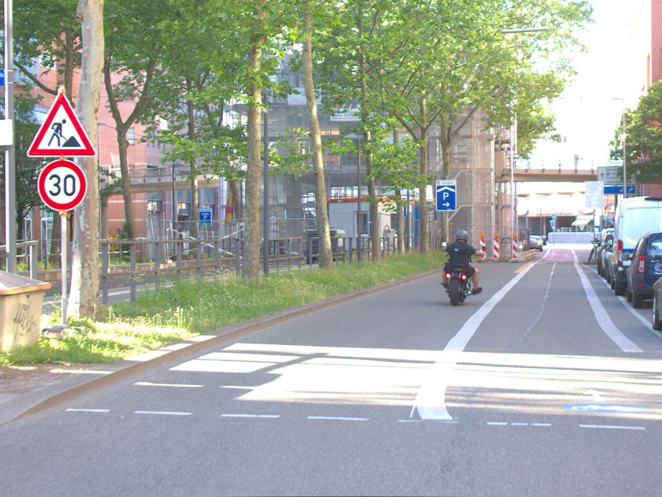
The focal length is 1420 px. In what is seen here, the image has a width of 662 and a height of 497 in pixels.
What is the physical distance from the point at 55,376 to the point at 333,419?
139 inches

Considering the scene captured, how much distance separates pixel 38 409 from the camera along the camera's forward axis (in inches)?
459

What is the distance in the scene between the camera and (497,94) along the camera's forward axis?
74.8 meters

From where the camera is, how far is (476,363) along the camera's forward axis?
16.9 metres

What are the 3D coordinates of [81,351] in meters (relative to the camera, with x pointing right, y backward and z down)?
(-2.73, -15.50, 1.12)

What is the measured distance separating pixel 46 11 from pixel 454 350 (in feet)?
110

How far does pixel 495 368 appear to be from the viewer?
1630 centimetres

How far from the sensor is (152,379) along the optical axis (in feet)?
47.6

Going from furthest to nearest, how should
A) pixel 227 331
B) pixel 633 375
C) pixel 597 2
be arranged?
pixel 597 2
pixel 227 331
pixel 633 375

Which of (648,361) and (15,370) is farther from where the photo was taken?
(648,361)

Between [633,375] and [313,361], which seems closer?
[633,375]

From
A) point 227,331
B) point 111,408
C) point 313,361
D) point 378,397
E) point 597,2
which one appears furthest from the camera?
point 597,2

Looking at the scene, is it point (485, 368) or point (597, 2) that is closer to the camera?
point (485, 368)

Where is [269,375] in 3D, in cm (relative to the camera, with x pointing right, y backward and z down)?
(-65, -1493, 133)

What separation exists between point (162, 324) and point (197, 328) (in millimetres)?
1230

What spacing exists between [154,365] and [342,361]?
263 centimetres

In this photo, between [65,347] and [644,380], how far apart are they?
20.8ft

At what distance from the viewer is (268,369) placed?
622 inches

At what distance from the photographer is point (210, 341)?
18.3m

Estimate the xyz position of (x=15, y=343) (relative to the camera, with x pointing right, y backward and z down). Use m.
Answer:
(-3.25, -14.63, 0.98)

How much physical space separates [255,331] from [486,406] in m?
8.09

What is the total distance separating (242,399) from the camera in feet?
42.4

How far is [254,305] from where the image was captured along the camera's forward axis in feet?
78.8
